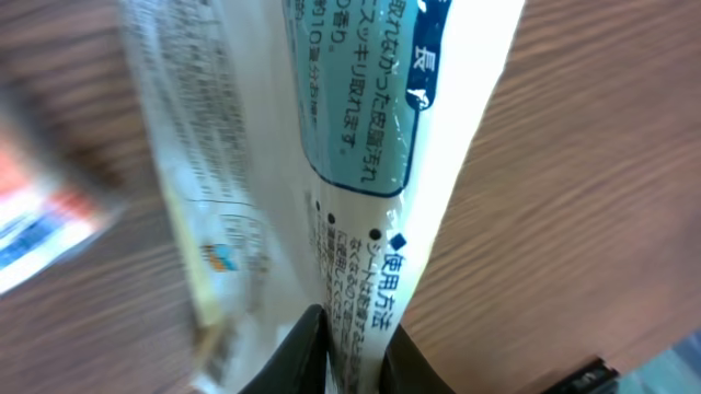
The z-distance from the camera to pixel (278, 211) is seven inches.
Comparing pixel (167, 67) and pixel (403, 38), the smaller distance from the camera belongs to pixel (403, 38).
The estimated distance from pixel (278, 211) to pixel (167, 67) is three inches.
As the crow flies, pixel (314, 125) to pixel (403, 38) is one inch.
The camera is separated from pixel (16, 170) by five inches.
